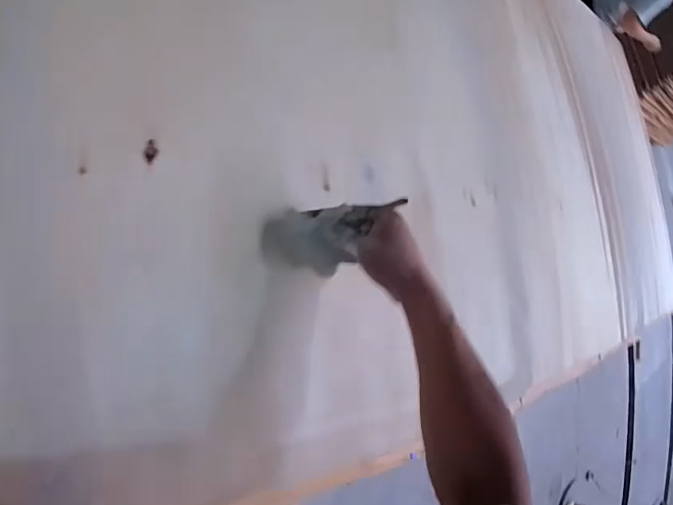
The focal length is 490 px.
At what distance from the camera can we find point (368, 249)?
520 millimetres

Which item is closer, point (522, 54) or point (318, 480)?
point (318, 480)

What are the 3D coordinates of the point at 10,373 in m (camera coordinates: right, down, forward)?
(-0.314, 0.121, 0.385)

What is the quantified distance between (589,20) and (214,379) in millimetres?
1826

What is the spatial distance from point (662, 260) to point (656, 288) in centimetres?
15.9

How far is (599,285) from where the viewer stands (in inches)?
45.20

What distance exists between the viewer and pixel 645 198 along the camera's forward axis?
62.72 inches

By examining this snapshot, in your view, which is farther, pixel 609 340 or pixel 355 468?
pixel 609 340

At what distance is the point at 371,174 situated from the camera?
0.71 meters

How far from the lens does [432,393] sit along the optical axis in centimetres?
46.7

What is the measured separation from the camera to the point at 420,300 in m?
0.50

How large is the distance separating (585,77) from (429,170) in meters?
0.97

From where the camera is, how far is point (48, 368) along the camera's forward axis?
410 millimetres

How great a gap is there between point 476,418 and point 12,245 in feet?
1.58

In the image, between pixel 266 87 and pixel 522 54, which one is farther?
pixel 522 54

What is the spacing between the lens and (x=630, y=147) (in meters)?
1.54

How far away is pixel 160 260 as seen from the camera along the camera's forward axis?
0.50 meters

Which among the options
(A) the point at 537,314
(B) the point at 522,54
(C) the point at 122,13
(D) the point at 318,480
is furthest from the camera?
(B) the point at 522,54

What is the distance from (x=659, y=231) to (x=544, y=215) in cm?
105.8

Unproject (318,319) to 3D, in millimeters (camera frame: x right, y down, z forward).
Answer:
(-23, 84, 602)

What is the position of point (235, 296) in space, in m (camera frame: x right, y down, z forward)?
(-0.116, 0.051, 0.548)

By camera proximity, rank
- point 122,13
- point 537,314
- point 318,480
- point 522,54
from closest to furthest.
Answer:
point 122,13 → point 318,480 → point 537,314 → point 522,54

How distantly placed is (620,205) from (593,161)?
22.4 centimetres
